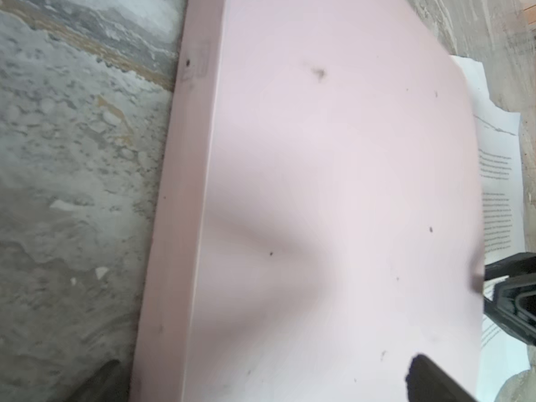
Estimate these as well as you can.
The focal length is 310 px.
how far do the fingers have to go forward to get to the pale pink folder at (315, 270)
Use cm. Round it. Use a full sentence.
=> Counting only the direction the gripper points, the pale pink folder at (315, 270) is ahead of the jaw tips by 3 centimeters.
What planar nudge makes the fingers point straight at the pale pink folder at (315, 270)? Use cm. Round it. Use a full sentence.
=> Getting the TCP in line with the pale pink folder at (315, 270) takes 2 centimeters to the right and 1 centimeter up.
